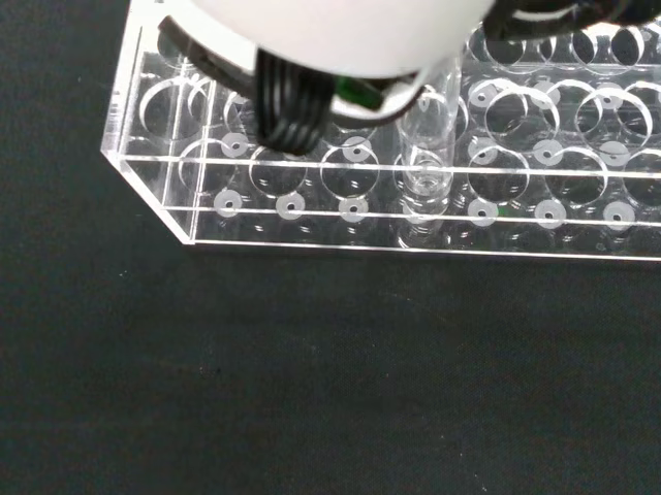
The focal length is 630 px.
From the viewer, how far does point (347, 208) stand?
0.24 m

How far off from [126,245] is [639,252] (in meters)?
0.19

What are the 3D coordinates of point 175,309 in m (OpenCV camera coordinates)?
(-0.058, 0.022, 0.230)

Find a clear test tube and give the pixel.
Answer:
(428,144)

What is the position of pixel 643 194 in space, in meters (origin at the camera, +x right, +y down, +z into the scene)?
(0.112, -0.020, 0.229)

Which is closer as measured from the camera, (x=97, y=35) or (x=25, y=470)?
(x=25, y=470)

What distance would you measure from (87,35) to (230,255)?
12.1 centimetres

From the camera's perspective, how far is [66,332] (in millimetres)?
230

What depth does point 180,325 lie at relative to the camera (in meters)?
0.23

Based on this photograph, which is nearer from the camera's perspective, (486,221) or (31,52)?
(486,221)

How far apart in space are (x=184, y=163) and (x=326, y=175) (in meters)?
0.05

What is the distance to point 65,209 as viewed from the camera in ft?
0.81

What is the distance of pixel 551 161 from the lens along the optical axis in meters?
0.23

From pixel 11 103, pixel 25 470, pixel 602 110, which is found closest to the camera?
pixel 25 470

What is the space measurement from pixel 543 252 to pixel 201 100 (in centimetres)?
13.8

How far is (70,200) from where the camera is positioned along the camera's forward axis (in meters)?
0.25

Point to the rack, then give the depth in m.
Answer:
[310,210], 0.237 m

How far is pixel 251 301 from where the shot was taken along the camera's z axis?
0.752 ft

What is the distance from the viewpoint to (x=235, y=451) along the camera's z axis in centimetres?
21.3
